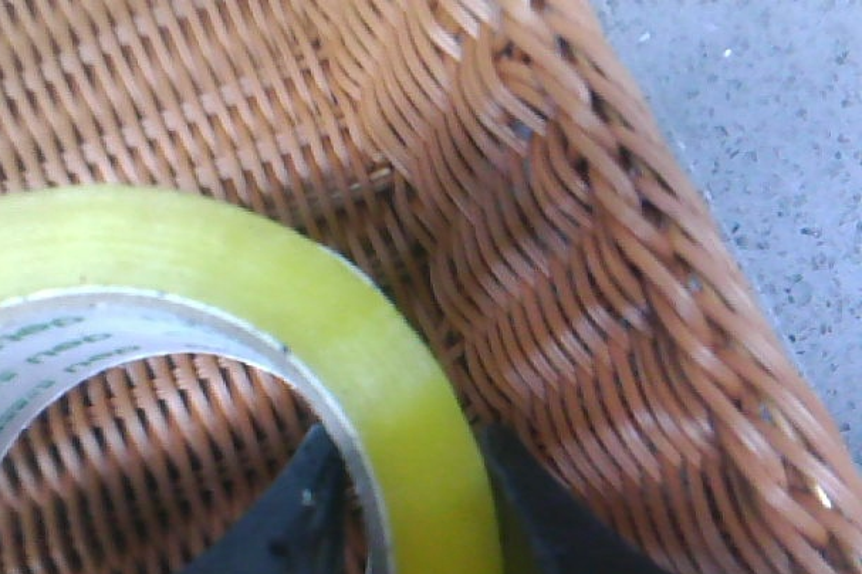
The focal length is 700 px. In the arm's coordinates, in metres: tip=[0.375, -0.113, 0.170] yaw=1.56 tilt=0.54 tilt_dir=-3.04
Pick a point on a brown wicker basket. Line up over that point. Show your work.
Brown wicker basket: pixel (592, 314)
Where the gripper would land: (406, 512)
Gap right in the image ≈ 0.033 m
Gap up in the image ≈ 0.035 m
Image right, in the arm's axes = (cos(yaw), sin(yaw)) = (cos(1.56), sin(1.56)) = (0.011, 1.000)
Image up, in the arm's axes = (-sin(yaw), cos(yaw)) = (-1.000, 0.011)
Move = gap right * image right + gap up * image up = 0.033 * (0.011, 1.000) + 0.035 * (-1.000, 0.011) = (-0.035, 0.033) m
Goal = tip + move = (0.375, -0.113) + (-0.035, 0.033) = (0.340, -0.080) m
Distance to move = sqrt((-0.035)^2 + 0.033^2) = 0.048 m
Lined up to begin with (within 0.02 m)? 0.048 >= 0.02, so no
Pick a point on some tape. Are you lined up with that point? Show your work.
Tape: pixel (395, 385)
Where the gripper would land: (406, 512)
Gap right in the image ≈ -0.001 m
Gap up in the image ≈ 0.019 m
Image right, in the arm's axes = (cos(yaw), sin(yaw)) = (cos(1.56), sin(1.56)) = (0.011, 1.000)
Image up, in the arm's axes = (-sin(yaw), cos(yaw)) = (-1.000, 0.011)
Move = gap right * image right + gap up * image up = -0.001 * (0.011, 1.000) + 0.019 * (-1.000, 0.011) = (-0.019, -0.001) m
Goal = tip + move = (0.375, -0.113) + (-0.019, -0.001) = (0.356, -0.114) m
Distance to move = sqrt((-0.019)^2 + (-0.001)^2) = 0.019 m
Lined up (within 0.02 m)? 0.019 < 0.02, so yes
